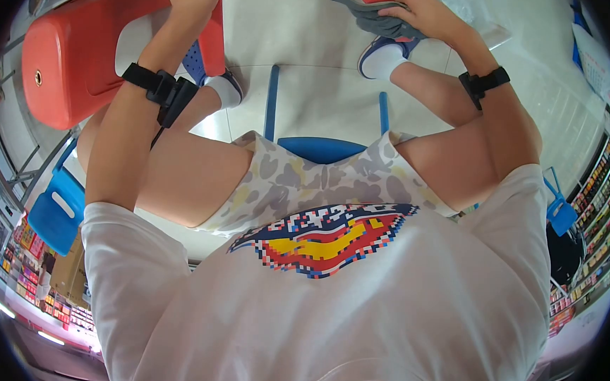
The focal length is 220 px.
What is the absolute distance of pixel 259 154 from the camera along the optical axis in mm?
379

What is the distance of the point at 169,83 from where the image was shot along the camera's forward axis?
0.19 metres

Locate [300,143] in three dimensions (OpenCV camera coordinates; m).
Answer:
(-0.010, -0.100, 0.455)

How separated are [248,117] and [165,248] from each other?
2.058ft

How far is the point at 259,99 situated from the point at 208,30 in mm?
450

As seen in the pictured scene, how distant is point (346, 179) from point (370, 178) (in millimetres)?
44

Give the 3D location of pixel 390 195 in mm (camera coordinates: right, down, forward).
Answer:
(152, 10, 365)

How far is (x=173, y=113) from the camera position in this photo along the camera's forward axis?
0.772ft

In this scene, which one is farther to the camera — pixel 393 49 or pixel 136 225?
pixel 393 49

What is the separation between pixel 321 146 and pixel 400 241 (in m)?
0.30

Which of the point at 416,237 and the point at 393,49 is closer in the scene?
the point at 416,237

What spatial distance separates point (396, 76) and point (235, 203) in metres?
0.49

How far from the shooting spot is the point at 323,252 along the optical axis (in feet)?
0.76

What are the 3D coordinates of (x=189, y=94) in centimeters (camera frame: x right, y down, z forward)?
(-15.6, -12.8, 24.1)

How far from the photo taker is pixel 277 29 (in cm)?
51.7

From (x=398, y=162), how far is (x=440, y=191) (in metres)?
0.09

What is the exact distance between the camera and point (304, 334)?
156mm

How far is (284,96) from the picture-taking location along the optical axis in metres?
0.68

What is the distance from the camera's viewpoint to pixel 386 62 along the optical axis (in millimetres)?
547

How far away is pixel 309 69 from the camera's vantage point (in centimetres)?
61.7
